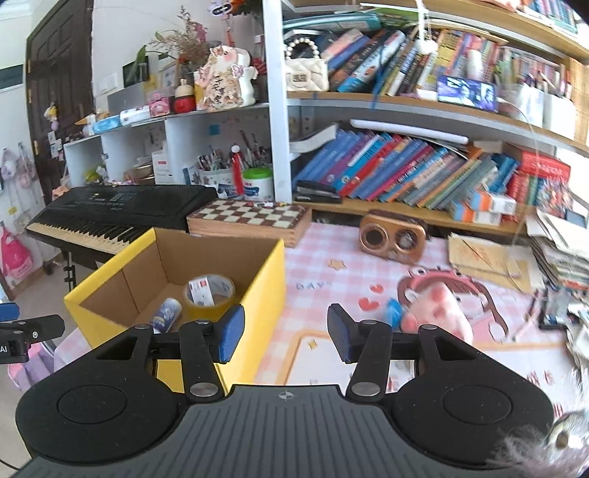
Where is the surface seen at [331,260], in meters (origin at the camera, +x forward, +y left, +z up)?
(0.543, -0.094, -0.032)

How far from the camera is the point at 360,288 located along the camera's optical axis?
0.460m

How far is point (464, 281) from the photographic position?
0.448 m

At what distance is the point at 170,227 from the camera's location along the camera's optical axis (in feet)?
2.166

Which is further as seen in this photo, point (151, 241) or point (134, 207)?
point (134, 207)

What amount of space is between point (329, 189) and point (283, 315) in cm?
40.8

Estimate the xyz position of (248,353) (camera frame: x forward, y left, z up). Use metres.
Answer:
(0.282, 0.039, -0.119)

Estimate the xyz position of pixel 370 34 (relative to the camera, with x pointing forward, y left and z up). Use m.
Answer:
(0.504, -0.214, 0.517)

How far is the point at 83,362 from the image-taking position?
0.056 meters

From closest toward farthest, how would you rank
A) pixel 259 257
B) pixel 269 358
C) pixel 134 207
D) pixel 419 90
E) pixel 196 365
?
pixel 196 365 → pixel 269 358 → pixel 259 257 → pixel 419 90 → pixel 134 207

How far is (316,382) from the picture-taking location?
302 millimetres

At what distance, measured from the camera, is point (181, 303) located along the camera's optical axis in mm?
437

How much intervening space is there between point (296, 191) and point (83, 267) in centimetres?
194.0

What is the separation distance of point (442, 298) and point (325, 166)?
0.504 m

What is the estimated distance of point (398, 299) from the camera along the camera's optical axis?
16.76 inches

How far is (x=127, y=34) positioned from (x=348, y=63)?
1.109 metres

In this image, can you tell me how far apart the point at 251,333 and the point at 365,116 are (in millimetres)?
678

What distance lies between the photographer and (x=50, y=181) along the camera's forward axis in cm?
158.2

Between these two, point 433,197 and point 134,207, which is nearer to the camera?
point 433,197

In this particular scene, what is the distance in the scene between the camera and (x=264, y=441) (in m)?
0.042

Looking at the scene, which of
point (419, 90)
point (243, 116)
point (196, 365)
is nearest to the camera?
point (196, 365)

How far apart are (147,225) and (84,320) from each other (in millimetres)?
466
